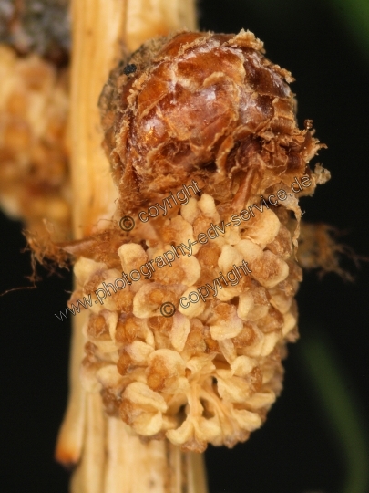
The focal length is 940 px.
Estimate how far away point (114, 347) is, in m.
0.024
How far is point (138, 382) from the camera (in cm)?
2.4
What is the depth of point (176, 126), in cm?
2.1
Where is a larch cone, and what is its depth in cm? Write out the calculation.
Location: (203, 238)
Opposite edges: (181, 446), (214, 34)
Size in the image = √((214 − 181)² + (446 − 34)²) = 413 px
Actual size ≈ 1.0 cm
Depth = focal length × actual size / size in the image = 940 × 1.0 / 413 = 2.3 cm
